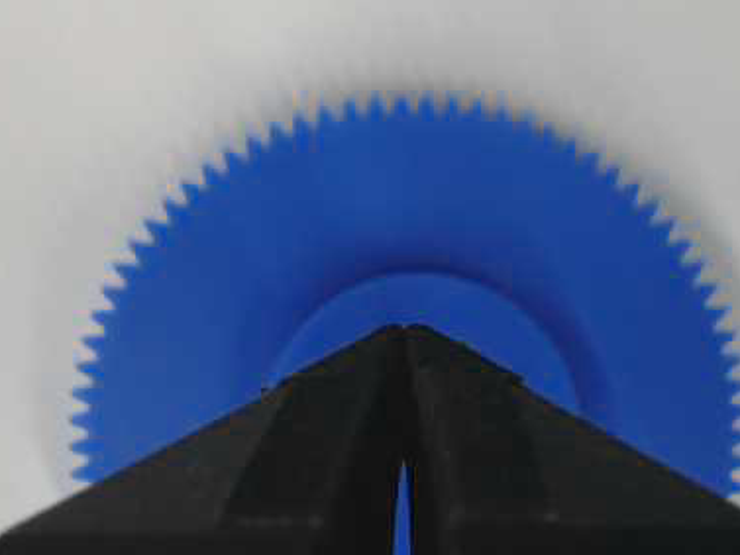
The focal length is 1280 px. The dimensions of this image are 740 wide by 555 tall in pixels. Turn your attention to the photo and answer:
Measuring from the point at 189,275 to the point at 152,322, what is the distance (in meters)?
0.011

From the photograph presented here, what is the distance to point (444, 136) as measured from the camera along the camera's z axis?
0.765 ft

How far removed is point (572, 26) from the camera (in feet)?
0.807

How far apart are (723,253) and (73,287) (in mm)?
124

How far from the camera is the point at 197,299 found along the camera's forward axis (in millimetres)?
233

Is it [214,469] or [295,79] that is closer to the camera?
[214,469]

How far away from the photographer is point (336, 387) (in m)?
0.123

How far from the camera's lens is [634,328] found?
0.232m

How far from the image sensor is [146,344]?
9.18 inches

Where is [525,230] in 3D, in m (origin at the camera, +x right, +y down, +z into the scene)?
(0.028, -0.009, 0.233)

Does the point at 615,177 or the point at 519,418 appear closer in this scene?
the point at 519,418

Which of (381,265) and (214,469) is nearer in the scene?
(214,469)

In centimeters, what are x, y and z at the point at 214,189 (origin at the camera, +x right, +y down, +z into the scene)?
(-2.8, -1.6, 23.4)

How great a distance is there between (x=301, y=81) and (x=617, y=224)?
66 mm

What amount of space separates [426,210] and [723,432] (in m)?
0.068

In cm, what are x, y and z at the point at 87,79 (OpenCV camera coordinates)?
(-5.3, -3.7, 24.5)

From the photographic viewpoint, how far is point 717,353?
0.759 ft

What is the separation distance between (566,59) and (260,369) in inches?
3.27

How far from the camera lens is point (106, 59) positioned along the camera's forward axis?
0.803 ft

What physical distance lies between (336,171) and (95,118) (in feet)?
0.158

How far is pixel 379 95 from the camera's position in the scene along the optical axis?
0.245 m
